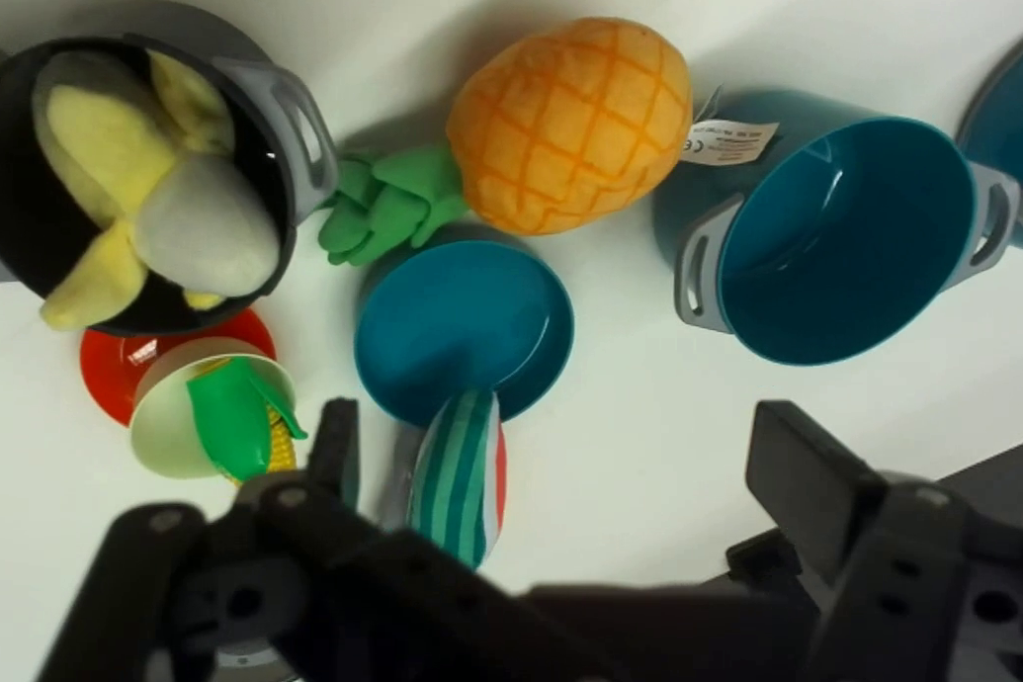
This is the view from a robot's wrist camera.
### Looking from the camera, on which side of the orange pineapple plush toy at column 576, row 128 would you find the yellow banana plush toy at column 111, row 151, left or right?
left

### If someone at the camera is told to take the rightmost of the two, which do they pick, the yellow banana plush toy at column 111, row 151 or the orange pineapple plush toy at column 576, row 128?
the orange pineapple plush toy

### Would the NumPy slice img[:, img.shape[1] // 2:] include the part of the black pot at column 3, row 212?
no

